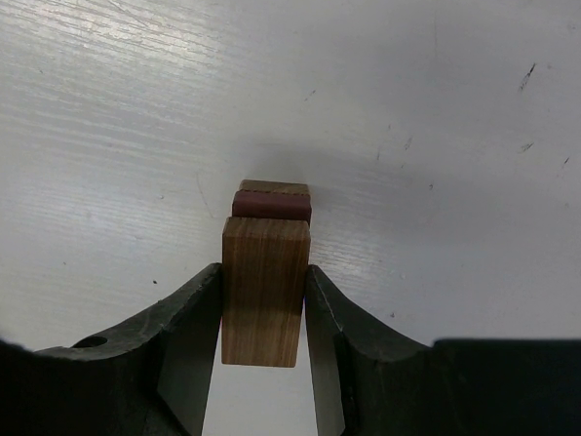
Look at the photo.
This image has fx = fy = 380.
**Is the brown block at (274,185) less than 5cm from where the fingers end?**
Yep

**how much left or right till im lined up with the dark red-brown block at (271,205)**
About 0.3cm to the right.

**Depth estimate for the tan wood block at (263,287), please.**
Roughly 14.1cm from the viewpoint.

